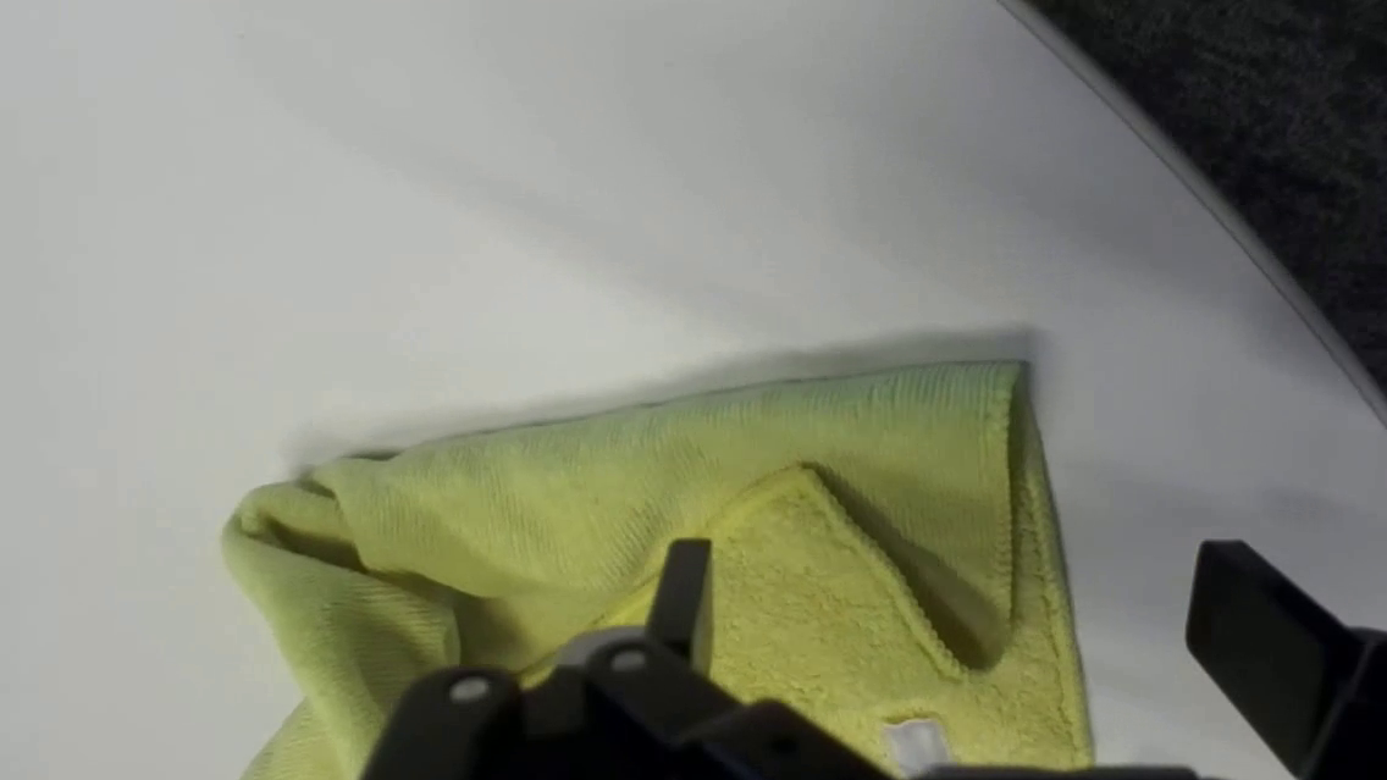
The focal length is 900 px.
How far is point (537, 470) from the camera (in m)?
0.236
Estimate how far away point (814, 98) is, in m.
0.188
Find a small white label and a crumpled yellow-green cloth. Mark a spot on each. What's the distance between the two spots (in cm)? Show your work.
Small white label: pixel (917, 745), depth ≈ 26.4 cm
Crumpled yellow-green cloth: pixel (575, 501), depth ≈ 23.6 cm
Offset across the image ≈ 12.0 cm
Depth offset = 26.4 − 23.6 = 2.8 cm
Distance = √(offset across the image² + depth offset²) = √(12.0² + 2.8²) = 12.3 cm
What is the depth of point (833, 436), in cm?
21.3
